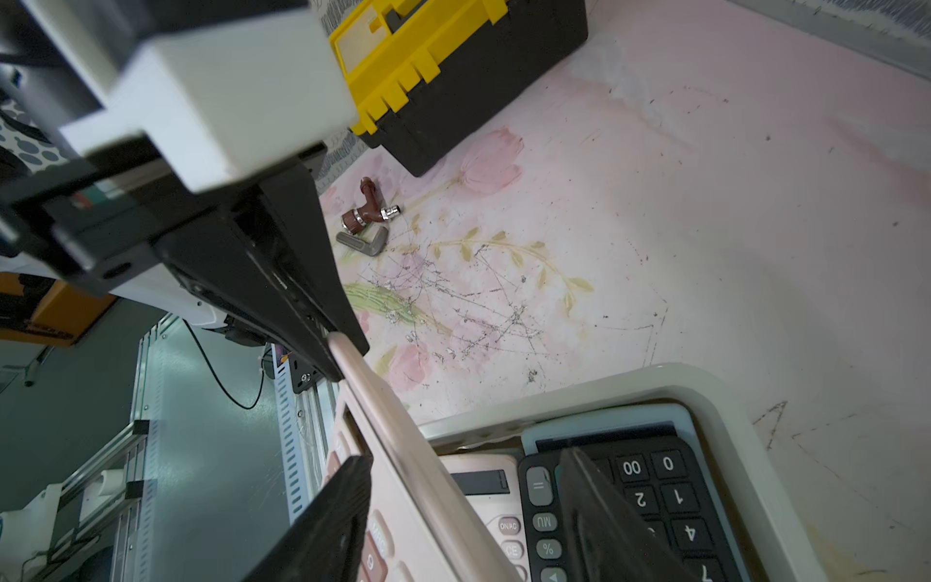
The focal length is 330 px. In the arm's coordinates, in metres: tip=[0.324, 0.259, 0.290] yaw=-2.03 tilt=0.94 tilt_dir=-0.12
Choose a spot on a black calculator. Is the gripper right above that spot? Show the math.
Black calculator: at (651, 465)
Where the gripper would land: (576, 447)
Gap right in the image ≈ 0.058 m
Gap up in the image ≈ -0.007 m
Image right, in the arm's axes = (cos(yaw), sin(yaw)) = (cos(-2.03), sin(-2.03)) = (-0.443, -0.896)
Image up, in the arm's axes = (-sin(yaw), cos(yaw)) = (0.896, -0.443)
Move = gap right * image right + gap up * image up = 0.058 * (-0.443, -0.896) + (-0.007) * (0.896, -0.443) = (-0.032, -0.049) m
Goal = tip + move = (0.324, 0.259) + (-0.032, -0.049) = (0.292, 0.210) m
Distance to move = sqrt((-0.032)^2 + (-0.049)^2) = 0.059 m
Lined up (within 0.02 m)? 0.059 >= 0.02, so no
